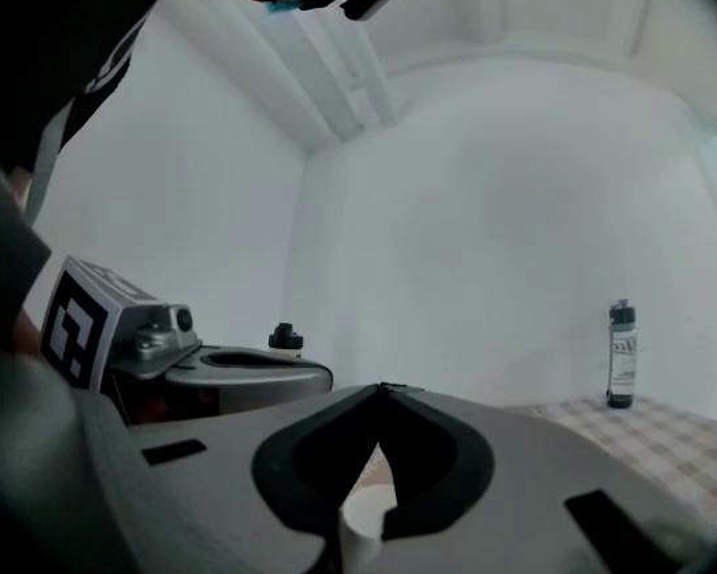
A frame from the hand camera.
Am I right that the point at (331, 118) is closer to the camera than the point at (519, 405), or not?
(a) Yes (b) No
b
the point at (319, 229) further than 0.4 m from cam
(a) Yes (b) No
a
Which of the point at (278, 254) and the point at (500, 359) is at the front, depth-wise?
(a) the point at (278, 254) (b) the point at (500, 359)
b
What's the distance to the point at (314, 192) from the camera position?
(a) 0.16 m (b) 0.88 m (c) 0.49 m (d) 0.28 m
b
what is distance of the point at (558, 257) to the camera
(a) 0.42 m (b) 0.69 m
a
Could you work out the distance between the point at (314, 192) and the point at (500, 359)?
(a) 0.49 m (b) 0.97 m
b
Any idea how far the point at (519, 405) is from the point at (331, 118)?
(a) 2.07 m (b) 1.31 m (c) 0.52 m (d) 0.82 m
b
